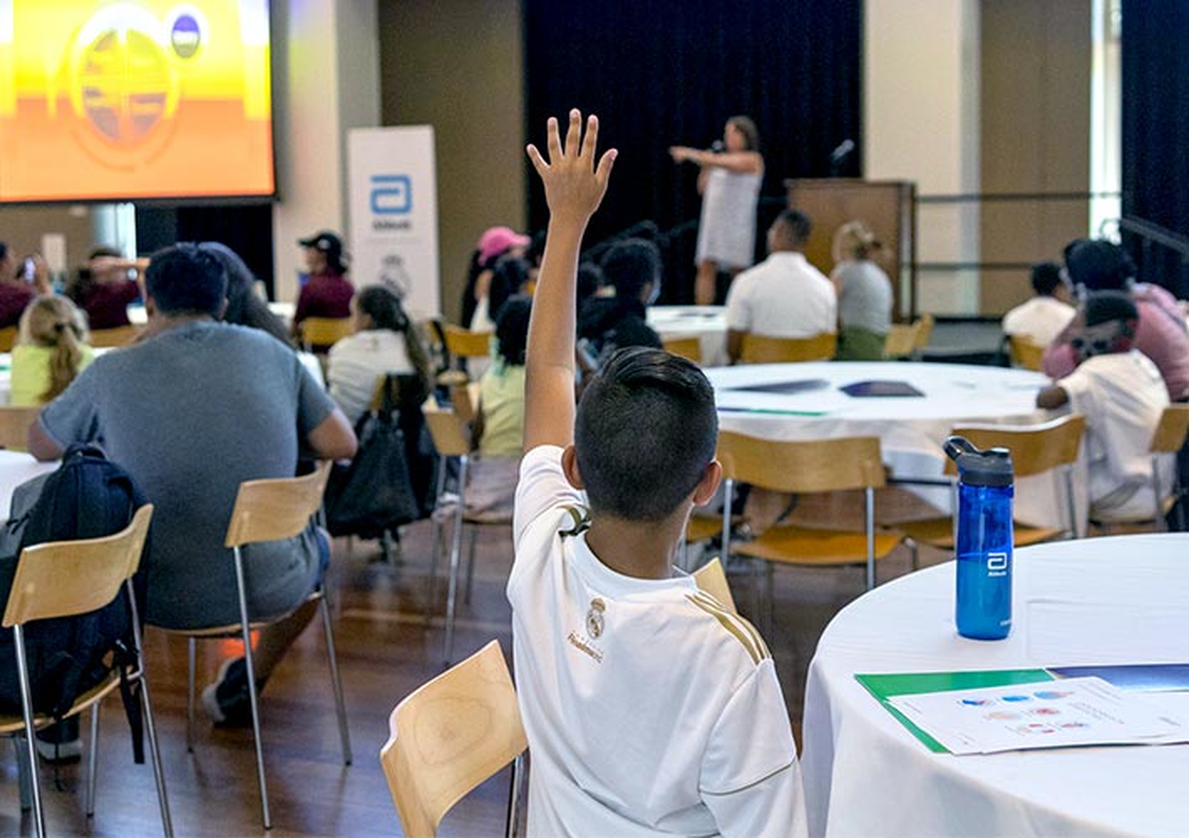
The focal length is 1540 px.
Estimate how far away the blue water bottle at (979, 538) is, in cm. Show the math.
Endpoints: (978, 448), (990, 641)
Real size ≈ 25.2 cm
Size in pixels = √((990 - 978)² + (641 - 448)²) = 193 px
Depth = focal length · real size / size in pixels = 1540 · 25.2 / 193 = 201.1 cm
